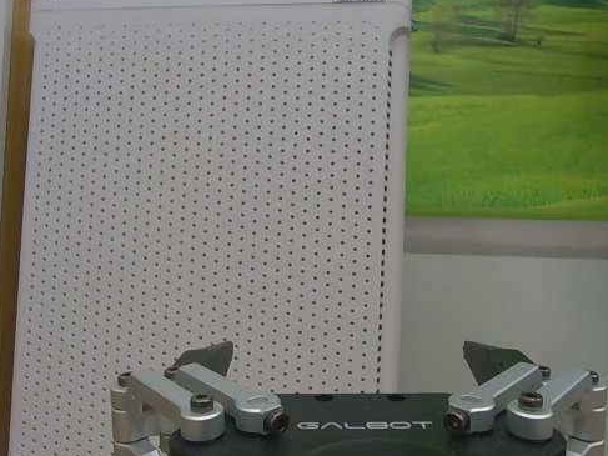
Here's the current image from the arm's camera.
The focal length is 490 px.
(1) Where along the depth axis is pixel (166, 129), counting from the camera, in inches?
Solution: 27.6 in
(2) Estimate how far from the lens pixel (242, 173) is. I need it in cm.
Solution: 67.8 cm
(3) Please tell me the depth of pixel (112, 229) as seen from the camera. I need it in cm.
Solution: 70.5 cm
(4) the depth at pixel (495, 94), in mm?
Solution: 1134 mm
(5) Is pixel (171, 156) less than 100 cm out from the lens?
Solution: yes
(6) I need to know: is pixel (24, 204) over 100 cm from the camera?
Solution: no
